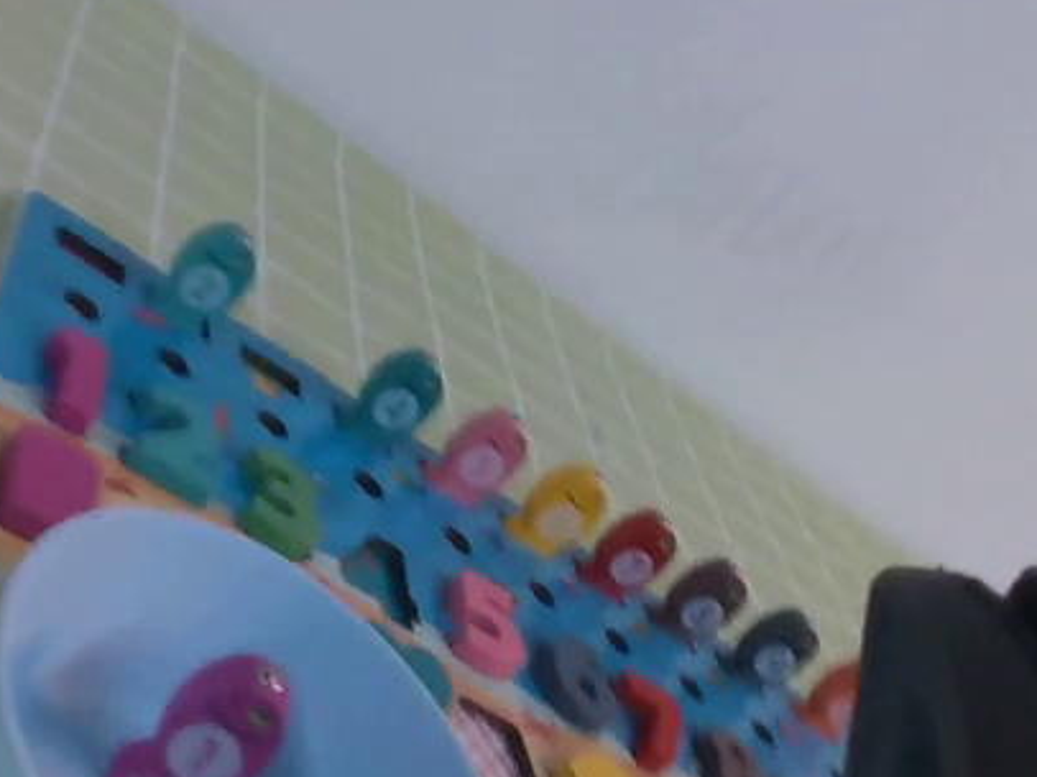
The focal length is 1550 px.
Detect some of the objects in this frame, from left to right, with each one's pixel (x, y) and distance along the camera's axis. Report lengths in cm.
teal fish toy: [213, 269]; 48.1 cm
green number three: [282, 512]; 43.6 cm
teal fish toy: [402, 389]; 51.3 cm

